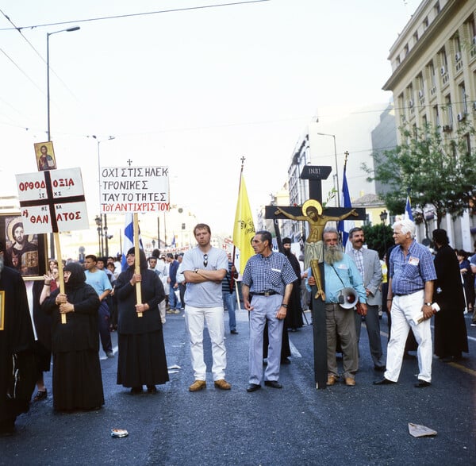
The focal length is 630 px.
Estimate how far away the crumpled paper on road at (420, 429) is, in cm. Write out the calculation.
Edge pixels: (408, 428), (437, 434)
True span ≈ 25.5 cm
Apparent span = √((437 − 408)² + (434 − 428)²) = 30 px
Depth = focal length × true span / apparent span = 630 × 25.5 / 30 = 535.5 cm
